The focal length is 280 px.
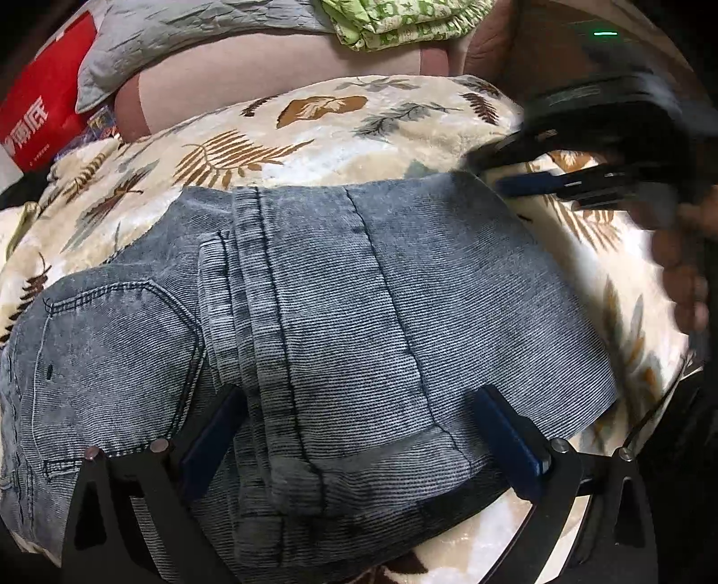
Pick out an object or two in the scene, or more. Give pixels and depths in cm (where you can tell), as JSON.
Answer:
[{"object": "leaf-print blanket", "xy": [278, 134], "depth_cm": 25.9}, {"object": "grey pillow", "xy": [180, 41]}, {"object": "green cloth", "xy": [403, 18]}, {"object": "pinkish cushion", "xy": [251, 77]}, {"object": "grey-blue corduroy pants", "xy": [322, 324], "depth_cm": 11.4}, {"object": "red bag", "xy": [41, 117]}]

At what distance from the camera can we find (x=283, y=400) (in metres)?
0.10

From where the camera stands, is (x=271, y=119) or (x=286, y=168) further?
(x=271, y=119)

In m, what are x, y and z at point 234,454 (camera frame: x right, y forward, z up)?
(-0.050, 0.091, -0.059)

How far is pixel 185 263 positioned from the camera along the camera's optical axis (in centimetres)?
13.0

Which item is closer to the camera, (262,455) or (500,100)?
(262,455)

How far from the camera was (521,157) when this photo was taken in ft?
0.40

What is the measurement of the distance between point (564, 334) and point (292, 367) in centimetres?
13.8

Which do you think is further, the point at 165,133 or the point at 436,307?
the point at 165,133

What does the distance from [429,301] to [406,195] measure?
7.1 cm

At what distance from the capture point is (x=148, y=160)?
0.26m

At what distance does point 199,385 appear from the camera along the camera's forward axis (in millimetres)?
106

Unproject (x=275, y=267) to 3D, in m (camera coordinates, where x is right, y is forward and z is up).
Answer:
(-0.038, 0.121, 0.018)

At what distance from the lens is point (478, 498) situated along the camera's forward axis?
0.271 ft

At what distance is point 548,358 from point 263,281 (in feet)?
0.47

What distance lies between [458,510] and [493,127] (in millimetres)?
315

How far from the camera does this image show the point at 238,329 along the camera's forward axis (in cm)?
11.2

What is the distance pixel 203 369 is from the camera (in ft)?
0.36
